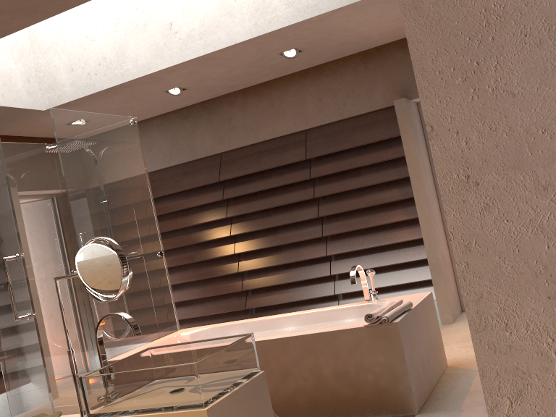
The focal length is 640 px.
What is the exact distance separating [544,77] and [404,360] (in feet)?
8.75

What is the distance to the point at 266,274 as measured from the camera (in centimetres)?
647

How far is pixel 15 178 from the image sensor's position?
506 centimetres

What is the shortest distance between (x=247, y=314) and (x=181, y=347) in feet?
14.8

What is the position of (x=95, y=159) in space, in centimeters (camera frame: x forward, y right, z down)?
(458, -128, -34)

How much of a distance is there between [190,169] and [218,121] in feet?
2.02

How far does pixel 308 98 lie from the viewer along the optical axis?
618 cm

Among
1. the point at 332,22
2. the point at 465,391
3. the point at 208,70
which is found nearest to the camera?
the point at 465,391

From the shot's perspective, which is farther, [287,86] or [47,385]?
[287,86]

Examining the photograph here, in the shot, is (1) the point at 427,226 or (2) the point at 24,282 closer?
(2) the point at 24,282

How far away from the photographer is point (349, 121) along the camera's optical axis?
20.0 ft

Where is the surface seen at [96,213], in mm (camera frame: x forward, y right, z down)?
(4478, -1246, 32)

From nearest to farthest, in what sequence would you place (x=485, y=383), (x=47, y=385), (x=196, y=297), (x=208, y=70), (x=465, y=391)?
(x=485, y=383)
(x=465, y=391)
(x=47, y=385)
(x=208, y=70)
(x=196, y=297)

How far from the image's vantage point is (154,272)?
4911mm

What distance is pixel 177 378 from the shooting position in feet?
5.74

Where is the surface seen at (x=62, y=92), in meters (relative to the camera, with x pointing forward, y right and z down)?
(5.42, -1.79, -0.97)

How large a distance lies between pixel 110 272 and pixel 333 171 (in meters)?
4.37

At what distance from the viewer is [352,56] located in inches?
235

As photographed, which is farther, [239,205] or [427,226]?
[239,205]

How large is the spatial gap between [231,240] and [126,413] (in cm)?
481

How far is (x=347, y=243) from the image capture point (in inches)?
239

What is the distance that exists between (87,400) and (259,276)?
4620mm

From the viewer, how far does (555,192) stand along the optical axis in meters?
0.92
